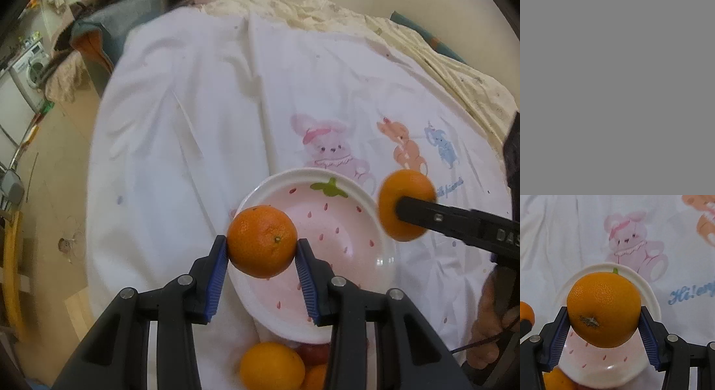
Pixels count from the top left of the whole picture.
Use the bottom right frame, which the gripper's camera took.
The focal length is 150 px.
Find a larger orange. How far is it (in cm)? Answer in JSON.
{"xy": [603, 312], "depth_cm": 9.7}
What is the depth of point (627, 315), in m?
0.099
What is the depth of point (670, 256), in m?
0.201
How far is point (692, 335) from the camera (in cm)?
14.8
